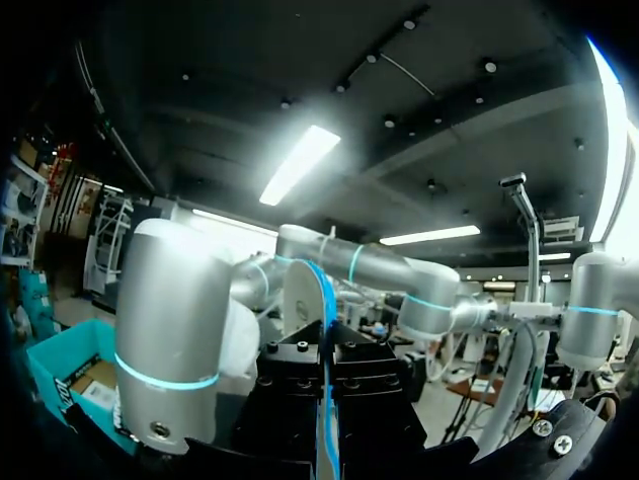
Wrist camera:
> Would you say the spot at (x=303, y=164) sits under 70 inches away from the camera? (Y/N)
N
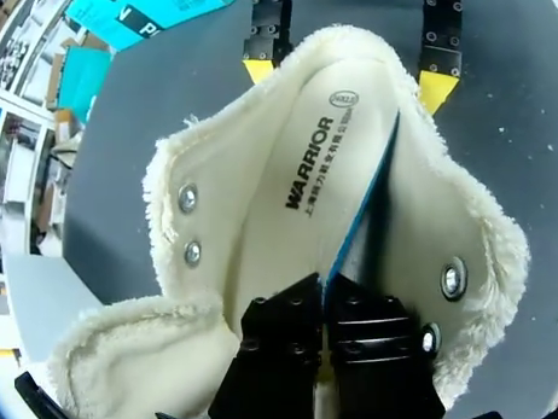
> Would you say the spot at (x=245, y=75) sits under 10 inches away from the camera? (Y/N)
Y
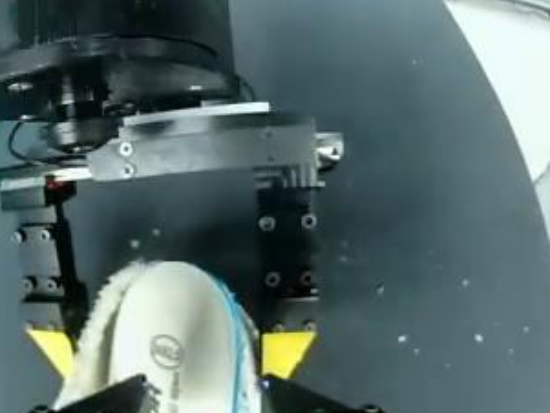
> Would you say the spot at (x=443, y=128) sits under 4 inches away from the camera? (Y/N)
N
